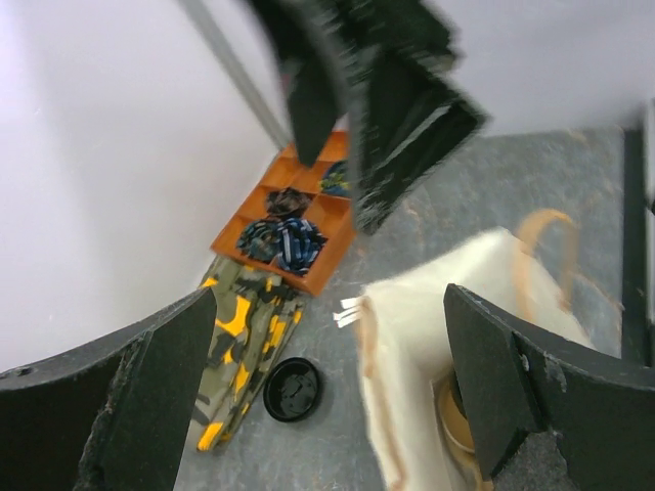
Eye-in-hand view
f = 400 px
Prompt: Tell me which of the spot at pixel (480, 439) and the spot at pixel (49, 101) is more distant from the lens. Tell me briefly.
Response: The spot at pixel (49, 101), it's more distant.

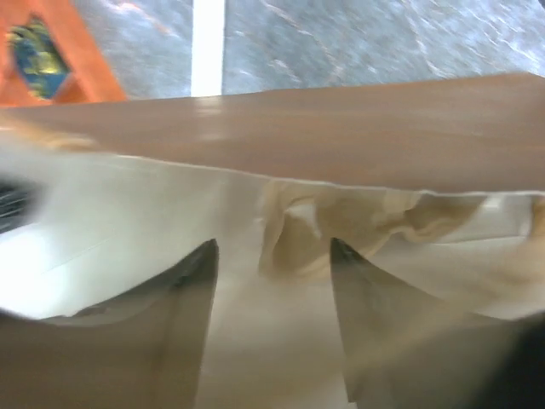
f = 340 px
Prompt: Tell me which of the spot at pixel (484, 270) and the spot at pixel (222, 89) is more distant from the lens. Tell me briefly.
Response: The spot at pixel (222, 89), it's more distant.

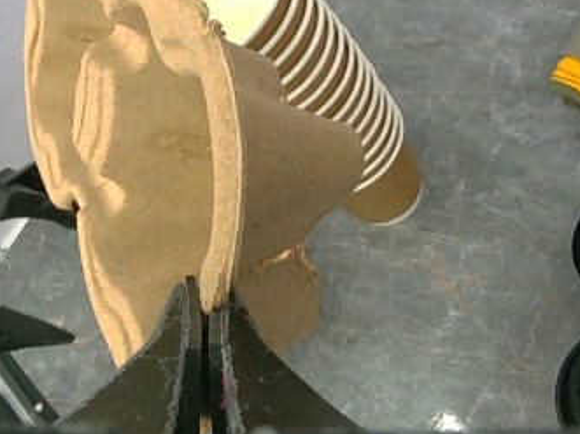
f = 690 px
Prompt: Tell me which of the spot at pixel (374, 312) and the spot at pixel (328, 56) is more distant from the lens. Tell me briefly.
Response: The spot at pixel (374, 312), it's more distant.

